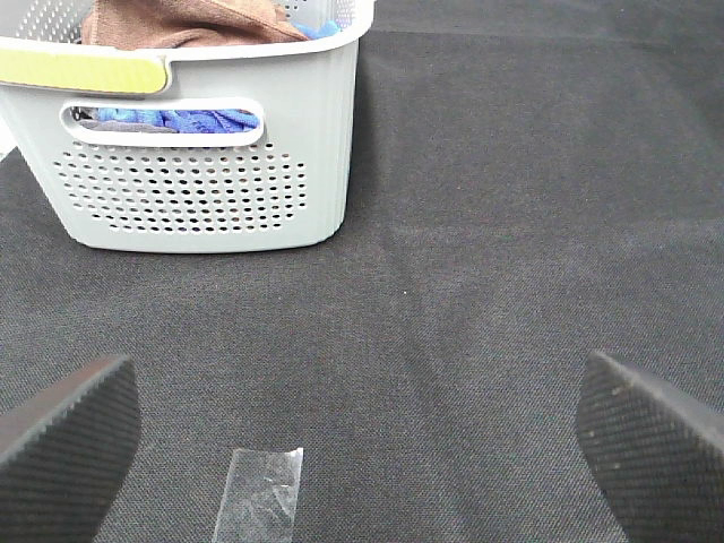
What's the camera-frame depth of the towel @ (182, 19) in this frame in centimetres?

46.4 cm.

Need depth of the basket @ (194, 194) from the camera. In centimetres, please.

37.2 cm.

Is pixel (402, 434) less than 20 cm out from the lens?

No.

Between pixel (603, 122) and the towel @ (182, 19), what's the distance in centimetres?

41.1 cm.

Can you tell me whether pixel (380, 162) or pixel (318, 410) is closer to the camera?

Pixel (318, 410).

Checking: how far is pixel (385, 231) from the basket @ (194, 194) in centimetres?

15.9 cm.

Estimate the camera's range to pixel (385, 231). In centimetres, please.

45.9 cm.

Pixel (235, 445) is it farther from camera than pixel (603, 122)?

No.

